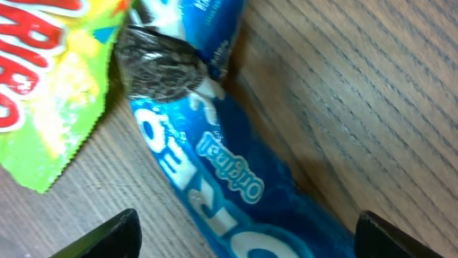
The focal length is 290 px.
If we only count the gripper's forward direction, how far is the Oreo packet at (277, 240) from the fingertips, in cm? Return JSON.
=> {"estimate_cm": 0.6}
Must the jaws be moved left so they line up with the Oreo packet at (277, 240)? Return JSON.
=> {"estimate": false}
